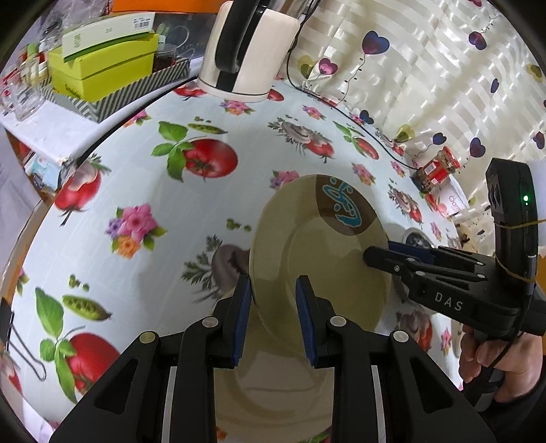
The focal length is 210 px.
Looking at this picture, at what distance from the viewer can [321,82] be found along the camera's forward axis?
1.439ft

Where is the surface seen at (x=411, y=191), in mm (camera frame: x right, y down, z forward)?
(331, -89, 411)

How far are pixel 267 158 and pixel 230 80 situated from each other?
162 mm

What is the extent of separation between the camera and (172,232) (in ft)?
0.577

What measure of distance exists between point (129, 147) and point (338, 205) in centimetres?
24.2

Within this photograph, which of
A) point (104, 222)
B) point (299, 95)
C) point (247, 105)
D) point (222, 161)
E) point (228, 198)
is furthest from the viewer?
point (299, 95)

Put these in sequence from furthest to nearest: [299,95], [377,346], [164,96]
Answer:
[299,95] > [164,96] > [377,346]

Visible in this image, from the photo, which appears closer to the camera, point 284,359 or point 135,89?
point 284,359

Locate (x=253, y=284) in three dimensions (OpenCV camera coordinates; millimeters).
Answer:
(-10, 32, 119)

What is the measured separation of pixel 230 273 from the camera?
0.180 meters

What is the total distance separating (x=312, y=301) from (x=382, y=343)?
3.9 cm

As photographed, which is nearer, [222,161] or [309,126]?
[222,161]

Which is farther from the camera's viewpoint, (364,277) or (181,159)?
(181,159)

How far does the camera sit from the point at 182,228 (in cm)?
18.1

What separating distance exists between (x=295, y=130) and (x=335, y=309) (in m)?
0.289

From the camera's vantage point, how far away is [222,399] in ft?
0.386

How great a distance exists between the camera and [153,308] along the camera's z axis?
5.55 inches

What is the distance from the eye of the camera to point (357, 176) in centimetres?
32.7

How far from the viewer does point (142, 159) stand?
19.5 centimetres

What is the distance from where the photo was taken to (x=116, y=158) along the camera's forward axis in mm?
183

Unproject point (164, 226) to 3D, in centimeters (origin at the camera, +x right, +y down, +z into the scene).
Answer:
(-9.8, -0.3, 17.6)

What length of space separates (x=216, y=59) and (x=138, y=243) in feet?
0.805

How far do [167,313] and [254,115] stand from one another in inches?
12.02
